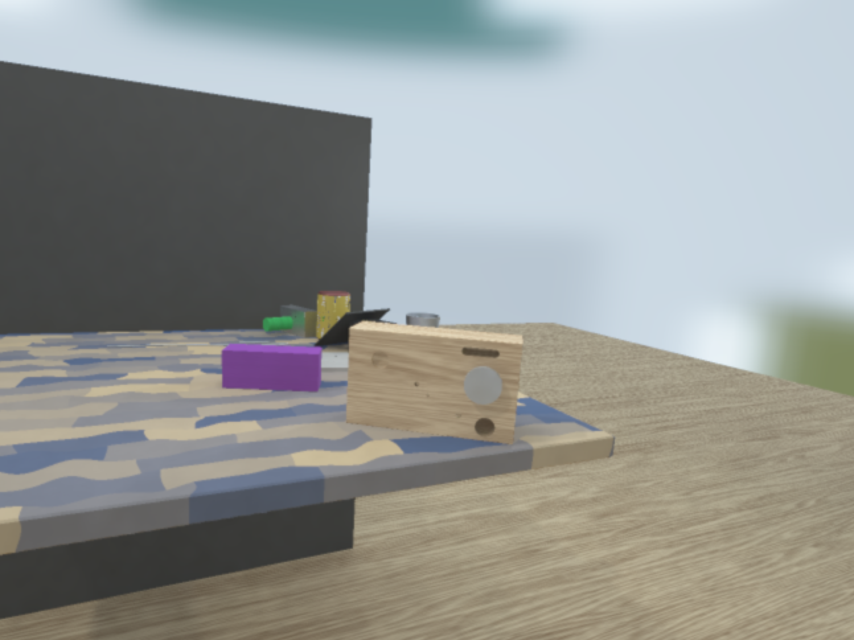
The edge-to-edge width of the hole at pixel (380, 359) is 2.2 cm.
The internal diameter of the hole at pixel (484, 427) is 2.5 cm.
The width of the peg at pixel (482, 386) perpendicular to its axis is 4.5 cm.
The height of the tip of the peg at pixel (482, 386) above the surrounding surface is 0.8 cm.
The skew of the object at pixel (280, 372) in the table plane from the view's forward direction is 84°.
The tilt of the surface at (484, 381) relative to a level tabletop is 90°.
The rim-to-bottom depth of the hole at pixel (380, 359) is 0.5 cm.
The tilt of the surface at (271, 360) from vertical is 0°.
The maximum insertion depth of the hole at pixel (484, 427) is 2.7 cm.
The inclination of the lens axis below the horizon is 9°.
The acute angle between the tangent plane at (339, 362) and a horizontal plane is 2°.
